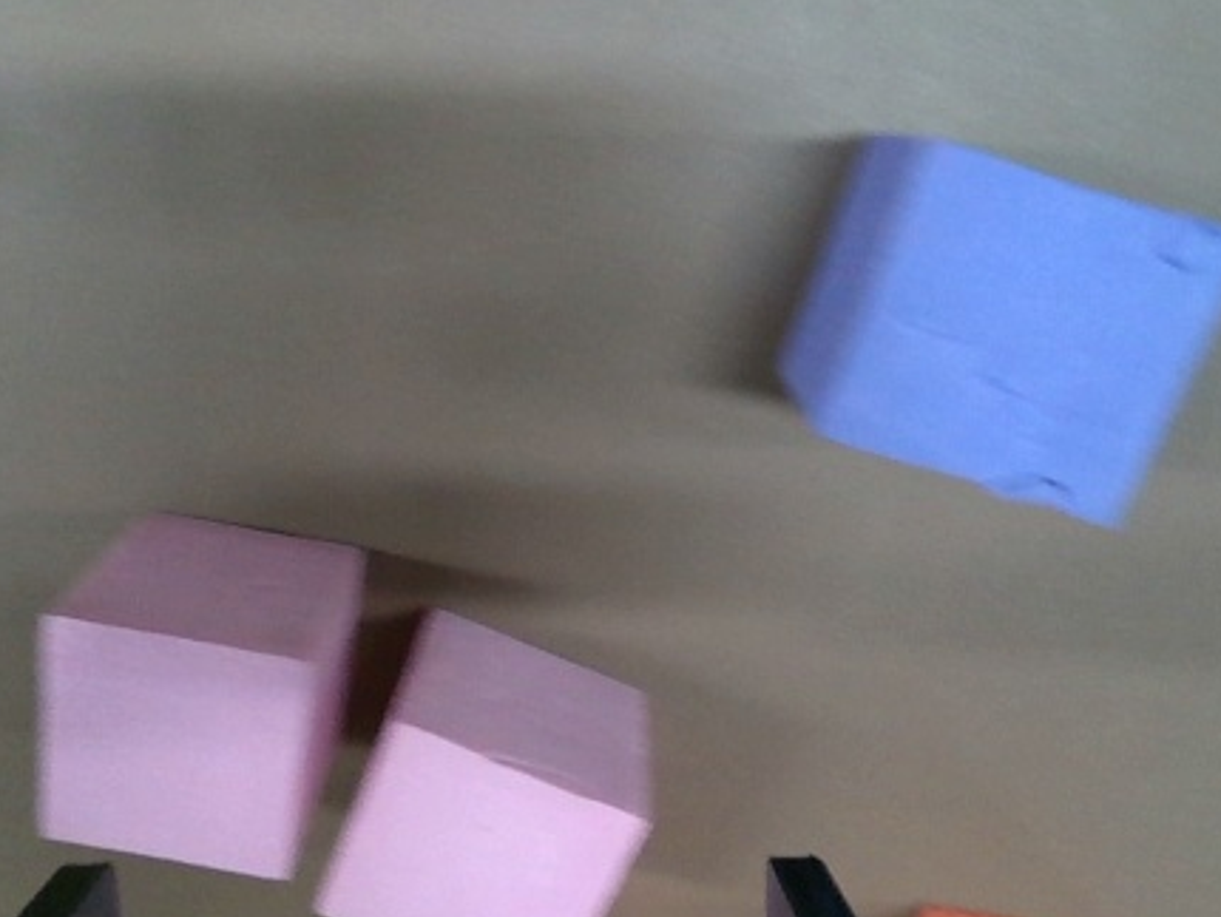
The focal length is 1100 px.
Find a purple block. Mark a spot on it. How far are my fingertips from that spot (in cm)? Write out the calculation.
Where the fingertips would meet: pixel (444, 875), depth ≈ 16.4 cm
Purple block: pixel (506, 819), depth ≈ 24.8 cm
Ahead = object depth - fingertip depth = 24.8 - 16.4 = 8.4 cm
Right of the fingertips ≈ 0.9 cm
Down from the fingertips ≈ 1.8 cm
Straight-line distance = √(ahead² + right² + down²) = √(8.4² + 0.9² + 1.8²) = 8.6 cm
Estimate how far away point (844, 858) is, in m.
0.31
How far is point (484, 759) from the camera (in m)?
0.24
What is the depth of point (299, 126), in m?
0.26
